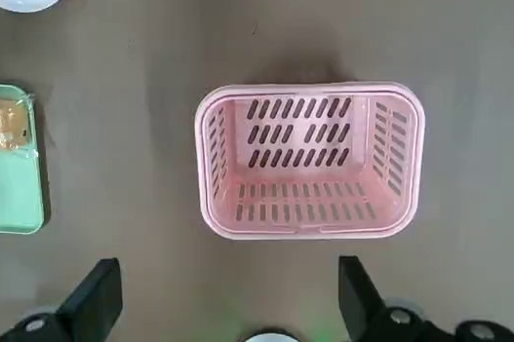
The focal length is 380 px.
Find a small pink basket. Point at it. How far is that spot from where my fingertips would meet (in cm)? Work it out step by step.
Where the fingertips would meet: at (233, 259), depth: about 15.6 cm
Small pink basket: at (303, 162), depth: about 62.0 cm
Ahead = object depth - fingertip depth = 62.0 - 15.6 = 46.4 cm
Right of the fingertips: about 9.0 cm
Down from the fingertips: about 0.3 cm
Straight-line distance = sqrt(ahead^2 + right^2 + down^2) = sqrt(46.4^2 + 9.0^2 + 0.3^2) = 47.3 cm
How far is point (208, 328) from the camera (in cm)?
71.1
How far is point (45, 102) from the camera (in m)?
0.61
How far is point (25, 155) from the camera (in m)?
0.63
